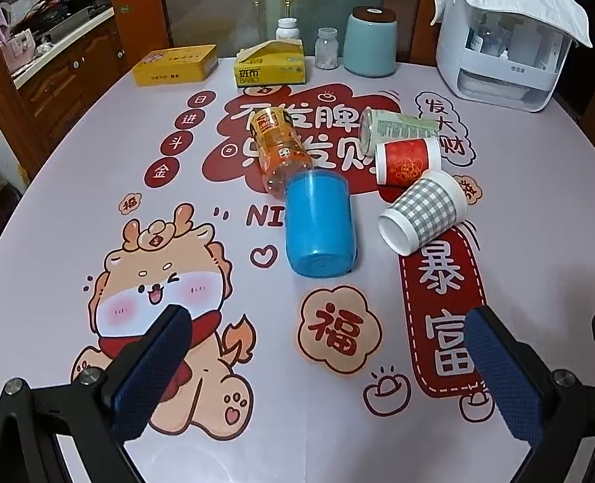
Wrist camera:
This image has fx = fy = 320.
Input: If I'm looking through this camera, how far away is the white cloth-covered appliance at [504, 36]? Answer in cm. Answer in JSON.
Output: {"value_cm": 41.4}
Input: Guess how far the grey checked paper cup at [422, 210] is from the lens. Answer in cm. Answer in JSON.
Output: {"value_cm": 30.6}
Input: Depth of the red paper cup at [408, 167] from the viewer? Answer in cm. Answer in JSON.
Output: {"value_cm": 35.8}
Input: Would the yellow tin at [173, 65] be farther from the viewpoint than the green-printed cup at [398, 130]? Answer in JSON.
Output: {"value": true}
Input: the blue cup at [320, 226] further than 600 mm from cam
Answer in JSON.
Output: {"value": false}
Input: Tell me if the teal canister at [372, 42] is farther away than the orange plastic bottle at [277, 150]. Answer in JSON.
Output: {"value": true}
